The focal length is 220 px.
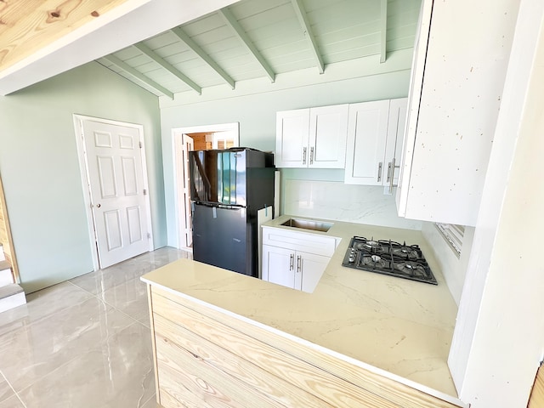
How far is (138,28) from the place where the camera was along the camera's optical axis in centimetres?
111

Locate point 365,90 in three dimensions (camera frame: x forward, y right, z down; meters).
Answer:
(2.27, 0.95, -1.16)

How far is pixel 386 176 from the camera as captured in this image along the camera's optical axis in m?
1.97

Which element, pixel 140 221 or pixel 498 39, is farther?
pixel 140 221

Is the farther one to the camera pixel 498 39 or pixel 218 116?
pixel 218 116

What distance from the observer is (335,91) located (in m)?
2.40

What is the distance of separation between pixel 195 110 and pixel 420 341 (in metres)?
3.54

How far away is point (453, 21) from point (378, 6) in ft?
4.44

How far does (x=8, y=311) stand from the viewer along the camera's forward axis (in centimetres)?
218

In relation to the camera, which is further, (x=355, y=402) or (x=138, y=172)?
(x=138, y=172)

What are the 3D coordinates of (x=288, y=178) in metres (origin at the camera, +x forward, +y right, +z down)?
(2.83, 0.21, -0.33)

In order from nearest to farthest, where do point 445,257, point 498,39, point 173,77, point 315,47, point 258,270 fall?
1. point 498,39
2. point 445,257
3. point 315,47
4. point 258,270
5. point 173,77

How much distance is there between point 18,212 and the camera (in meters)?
2.34

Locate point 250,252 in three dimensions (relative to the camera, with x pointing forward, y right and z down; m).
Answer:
(2.34, -0.23, 0.51)

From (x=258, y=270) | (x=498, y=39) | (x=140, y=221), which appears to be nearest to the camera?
(x=498, y=39)

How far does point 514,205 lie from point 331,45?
2250mm

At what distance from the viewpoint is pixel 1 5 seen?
4.06ft

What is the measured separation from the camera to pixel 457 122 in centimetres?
72

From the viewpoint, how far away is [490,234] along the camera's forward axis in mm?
486

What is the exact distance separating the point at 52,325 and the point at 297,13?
11.2 feet

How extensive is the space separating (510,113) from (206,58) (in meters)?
2.65

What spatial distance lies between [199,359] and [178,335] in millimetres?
147

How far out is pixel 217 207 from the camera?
7.98ft
